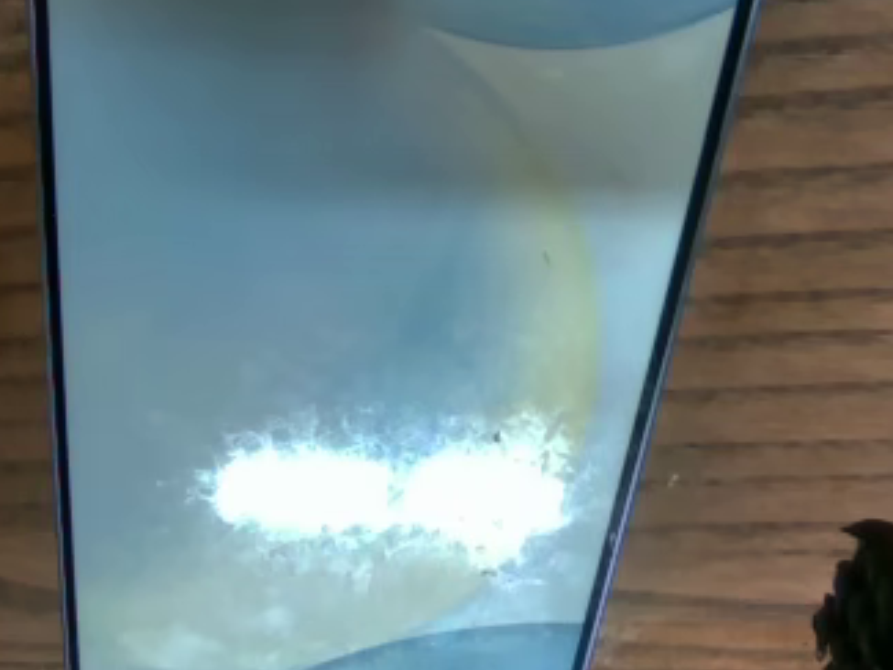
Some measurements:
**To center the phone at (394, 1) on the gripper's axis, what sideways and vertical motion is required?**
right: 0.2 in / up: 2.3 in

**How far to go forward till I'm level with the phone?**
1.1 in

